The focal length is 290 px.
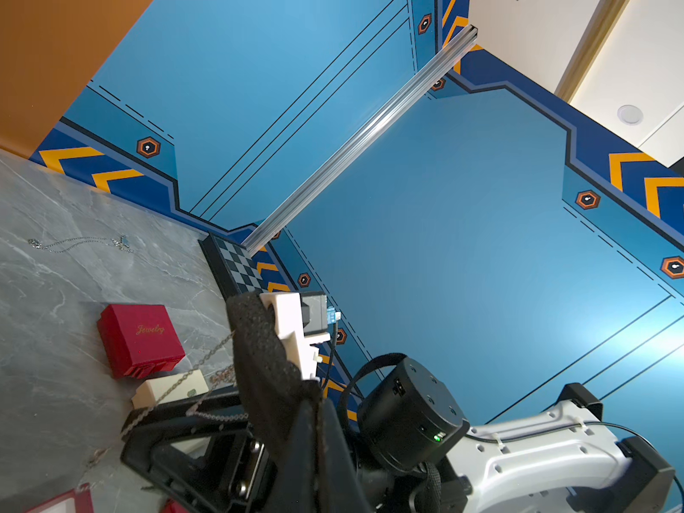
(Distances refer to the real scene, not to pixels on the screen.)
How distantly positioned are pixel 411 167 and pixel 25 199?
0.828 m

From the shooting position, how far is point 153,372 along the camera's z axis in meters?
0.359

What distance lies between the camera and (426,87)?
2.856ft

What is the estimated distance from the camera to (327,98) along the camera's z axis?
73.8cm

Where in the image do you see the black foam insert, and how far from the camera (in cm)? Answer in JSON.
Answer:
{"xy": [267, 356], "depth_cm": 10.2}

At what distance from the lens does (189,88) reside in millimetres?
522

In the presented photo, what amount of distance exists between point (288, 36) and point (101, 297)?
55.5 centimetres

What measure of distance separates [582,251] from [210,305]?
811mm

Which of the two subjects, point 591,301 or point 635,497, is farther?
point 591,301

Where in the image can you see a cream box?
[183,391]

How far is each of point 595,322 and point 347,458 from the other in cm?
78.3

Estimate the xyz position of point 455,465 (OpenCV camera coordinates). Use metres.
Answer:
(0.097, 0.170, 0.264)

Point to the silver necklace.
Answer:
(217, 415)

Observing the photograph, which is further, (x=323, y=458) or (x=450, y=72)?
(x=450, y=72)

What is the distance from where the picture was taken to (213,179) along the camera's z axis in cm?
70.4

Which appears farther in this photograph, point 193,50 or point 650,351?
point 650,351

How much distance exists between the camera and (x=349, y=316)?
842 mm

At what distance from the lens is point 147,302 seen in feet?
1.458

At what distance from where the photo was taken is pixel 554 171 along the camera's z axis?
28.45 inches

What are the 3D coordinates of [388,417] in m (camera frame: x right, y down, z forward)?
(0.032, 0.108, 0.211)
